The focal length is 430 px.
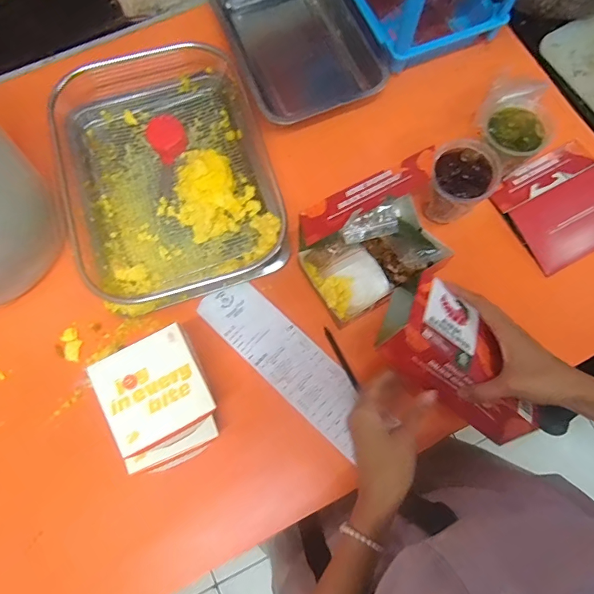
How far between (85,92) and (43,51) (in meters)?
0.172

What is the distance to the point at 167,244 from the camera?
623 mm

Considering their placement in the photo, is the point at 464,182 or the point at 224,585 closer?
the point at 464,182

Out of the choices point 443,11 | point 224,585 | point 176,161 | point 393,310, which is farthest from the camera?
point 224,585

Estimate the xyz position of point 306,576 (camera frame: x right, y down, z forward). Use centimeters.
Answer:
(1.1, 31.4, 48.4)

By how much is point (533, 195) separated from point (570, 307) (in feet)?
0.693

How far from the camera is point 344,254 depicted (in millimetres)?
575

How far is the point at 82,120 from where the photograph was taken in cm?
65.7

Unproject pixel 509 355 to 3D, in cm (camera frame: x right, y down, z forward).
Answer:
(21.4, 5.9, 43.5)

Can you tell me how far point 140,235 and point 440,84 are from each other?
20.93 inches

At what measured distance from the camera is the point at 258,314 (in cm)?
59.2

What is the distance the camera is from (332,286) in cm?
55.3

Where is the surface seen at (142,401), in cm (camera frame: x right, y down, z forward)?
(-16.7, 11.3, 46.7)

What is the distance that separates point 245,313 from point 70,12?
0.573 metres

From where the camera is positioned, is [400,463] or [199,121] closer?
[400,463]

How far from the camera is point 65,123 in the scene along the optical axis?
64.4cm

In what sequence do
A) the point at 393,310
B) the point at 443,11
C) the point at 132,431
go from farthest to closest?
the point at 443,11, the point at 393,310, the point at 132,431

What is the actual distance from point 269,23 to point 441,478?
2.830 ft

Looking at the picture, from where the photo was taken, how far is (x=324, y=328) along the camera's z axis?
588mm

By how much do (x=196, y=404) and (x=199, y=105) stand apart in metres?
0.483

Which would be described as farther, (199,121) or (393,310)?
(199,121)

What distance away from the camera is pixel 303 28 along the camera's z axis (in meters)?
0.739

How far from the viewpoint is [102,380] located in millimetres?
473
